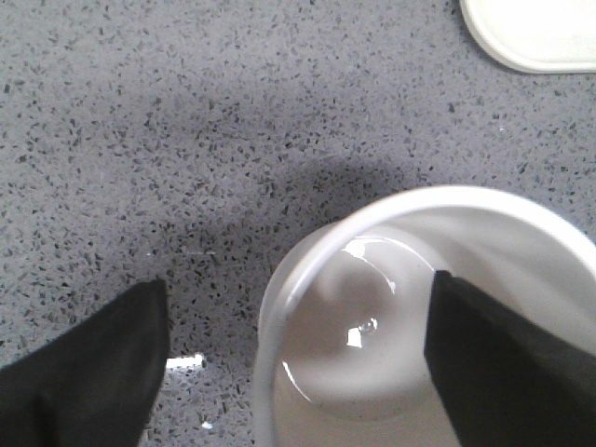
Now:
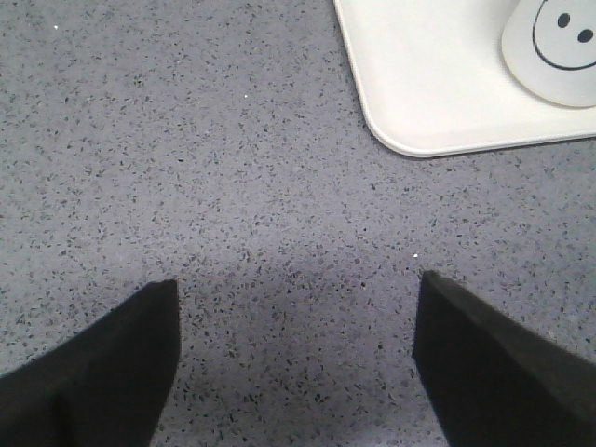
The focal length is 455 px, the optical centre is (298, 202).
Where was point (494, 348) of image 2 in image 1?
on the gripper
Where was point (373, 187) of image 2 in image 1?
[452, 107]
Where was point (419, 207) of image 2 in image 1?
[507, 142]
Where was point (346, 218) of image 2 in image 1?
[409, 147]
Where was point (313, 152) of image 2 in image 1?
[377, 44]
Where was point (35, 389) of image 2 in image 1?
on the gripper
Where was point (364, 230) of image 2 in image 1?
[430, 167]
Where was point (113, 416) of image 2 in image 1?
on the gripper
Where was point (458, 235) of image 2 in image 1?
[550, 186]
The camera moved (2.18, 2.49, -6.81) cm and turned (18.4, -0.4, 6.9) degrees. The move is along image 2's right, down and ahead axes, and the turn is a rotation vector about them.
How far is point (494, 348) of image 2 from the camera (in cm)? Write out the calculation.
Match in image 1: it moves with the camera, so can't triangulate
Depth by eye ≈ 8.1 cm
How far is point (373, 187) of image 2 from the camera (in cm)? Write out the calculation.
Match in image 1: (452, 107)
Lens distortion: small
Corrected for the turn = (452, 107) rotated by (-18.4, 0.4, -6.9) degrees = (449, 237)
Parallax in x = 449 - 373 = 76 px
Pixels from centre = 449 - 298 = 151 px
Depth = (focal length × move right - pixels from centre × move ahead) / parallax = (455 × 2.18 - 151 × (-6.81)) / 76 = (991.9 - (-1028.31)) / 76 = 2020.21 / 76 = 26.6 cm
